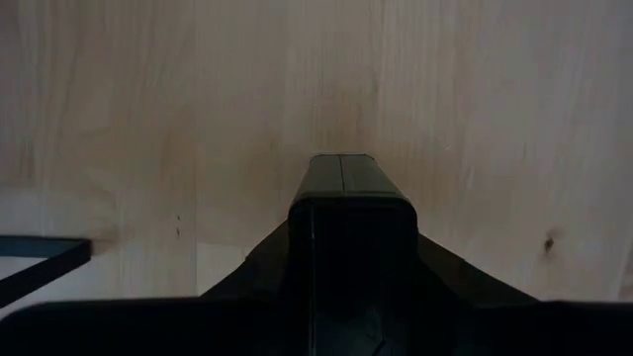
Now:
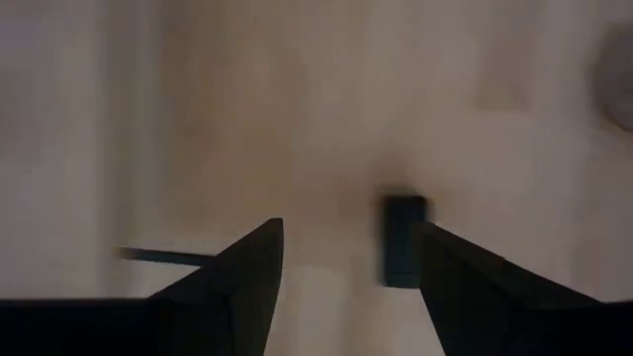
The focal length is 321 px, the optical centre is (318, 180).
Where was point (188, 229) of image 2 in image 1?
out of view
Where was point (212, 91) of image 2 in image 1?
out of view
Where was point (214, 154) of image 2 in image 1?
out of view
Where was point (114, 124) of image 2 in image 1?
out of view
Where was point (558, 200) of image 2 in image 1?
[617, 102]
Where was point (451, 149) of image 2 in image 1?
[441, 14]
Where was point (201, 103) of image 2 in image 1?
out of view
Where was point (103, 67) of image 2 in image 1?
out of view
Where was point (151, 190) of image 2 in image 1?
out of view
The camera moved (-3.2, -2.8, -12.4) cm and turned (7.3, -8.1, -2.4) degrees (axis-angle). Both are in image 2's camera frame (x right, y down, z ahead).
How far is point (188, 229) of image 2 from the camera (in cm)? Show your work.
In image 1: out of view, so can't triangulate
Depth by eye ≈ 32.1 cm
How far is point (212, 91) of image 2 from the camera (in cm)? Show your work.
In image 1: out of view, so can't triangulate
Depth by eye ≈ 30.6 cm
